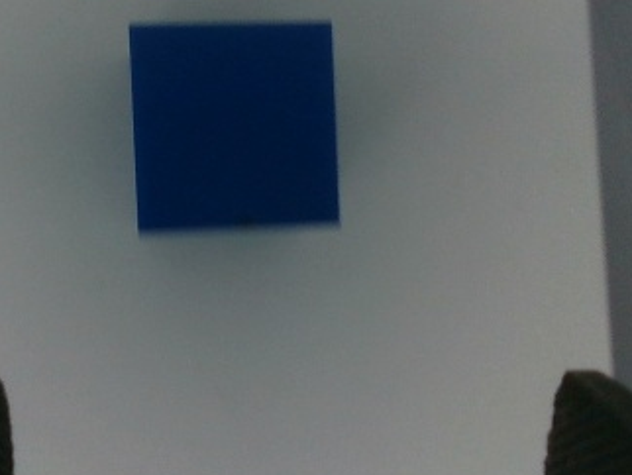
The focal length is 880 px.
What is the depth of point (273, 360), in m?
0.268
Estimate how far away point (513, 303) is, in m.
0.275
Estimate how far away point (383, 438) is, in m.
0.271
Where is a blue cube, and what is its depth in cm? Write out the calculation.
Position in the image: (234, 126)
Opposite edges: (230, 24), (239, 228)
Apparent size = √((239 − 230)² + (228 − 24)²) = 204 px
Actual size ≈ 5.1 cm
Distance from the camera = focal length × actual size / apparent size = 880 × 5.1 / 204 = 22.0 cm
